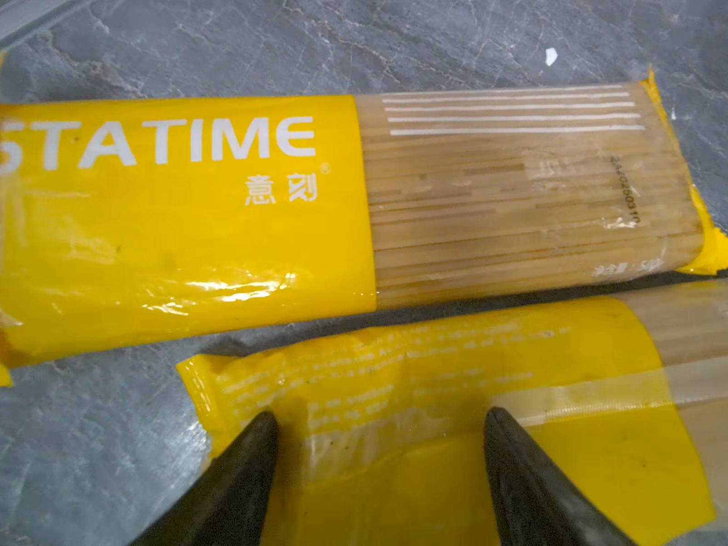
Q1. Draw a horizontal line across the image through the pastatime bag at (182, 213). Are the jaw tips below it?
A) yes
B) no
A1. A) yes

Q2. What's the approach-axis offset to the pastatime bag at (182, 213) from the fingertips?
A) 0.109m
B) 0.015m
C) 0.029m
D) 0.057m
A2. C) 0.029m

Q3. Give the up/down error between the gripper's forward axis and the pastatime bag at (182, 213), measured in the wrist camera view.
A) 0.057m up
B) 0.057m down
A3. A) 0.057m up

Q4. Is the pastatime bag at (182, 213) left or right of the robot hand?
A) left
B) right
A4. A) left

